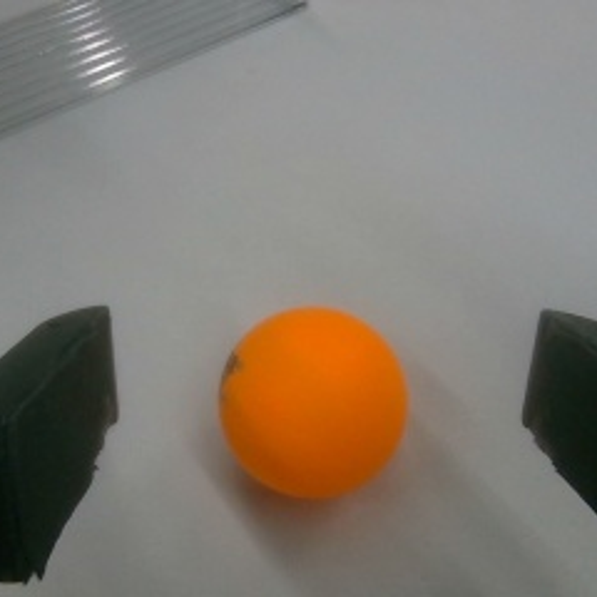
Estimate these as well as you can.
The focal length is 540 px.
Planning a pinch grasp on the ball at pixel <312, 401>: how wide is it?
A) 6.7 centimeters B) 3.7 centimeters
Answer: B)
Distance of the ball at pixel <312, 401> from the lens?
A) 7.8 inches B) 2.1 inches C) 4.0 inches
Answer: C)
